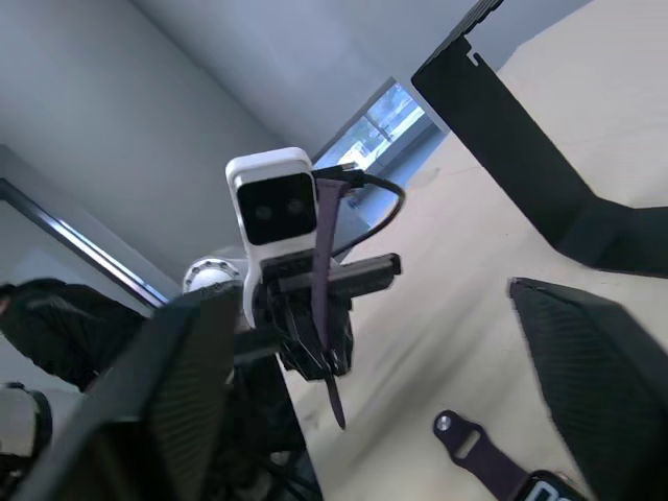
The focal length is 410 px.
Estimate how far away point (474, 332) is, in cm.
32.3
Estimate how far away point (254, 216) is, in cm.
21.9
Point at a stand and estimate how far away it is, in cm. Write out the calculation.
Location: (527, 168)
Edge pixels: (450, 34), (644, 275)
Span in pixels = √((644 - 450)² + (275 - 34)²) = 309 px
Actual span ≈ 17.8 cm
Distance = focal length × actual span / span in pixels = 410 × 17.8 / 309 = 23.6 cm
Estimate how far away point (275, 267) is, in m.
0.223
